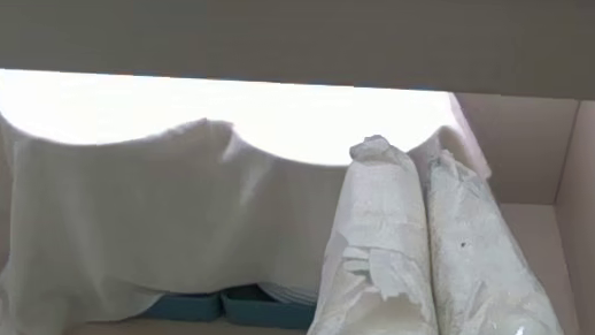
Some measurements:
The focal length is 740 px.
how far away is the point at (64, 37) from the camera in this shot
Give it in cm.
It's about 57.7 cm away.
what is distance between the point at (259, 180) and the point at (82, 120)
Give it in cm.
~20.3 cm
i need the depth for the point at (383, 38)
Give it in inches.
Somewhere near 21.3 in.
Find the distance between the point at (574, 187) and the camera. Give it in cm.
94.5 cm or so.
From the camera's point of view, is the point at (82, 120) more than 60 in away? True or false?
False.
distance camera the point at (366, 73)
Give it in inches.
Estimated at 22.1 in.
